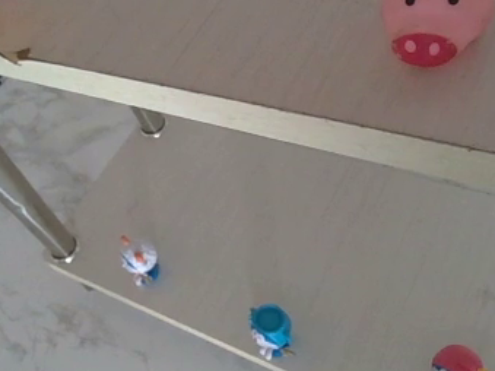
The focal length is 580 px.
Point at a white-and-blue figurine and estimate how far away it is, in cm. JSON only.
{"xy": [269, 322], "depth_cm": 40.0}
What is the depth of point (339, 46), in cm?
18.6
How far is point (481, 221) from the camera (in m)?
0.447
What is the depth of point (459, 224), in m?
0.451
